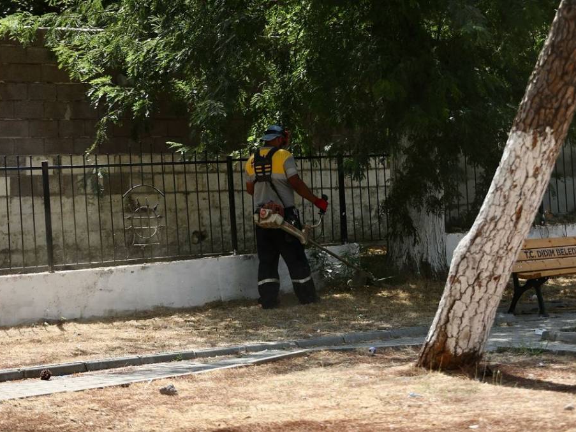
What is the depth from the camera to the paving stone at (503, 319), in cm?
2040.6
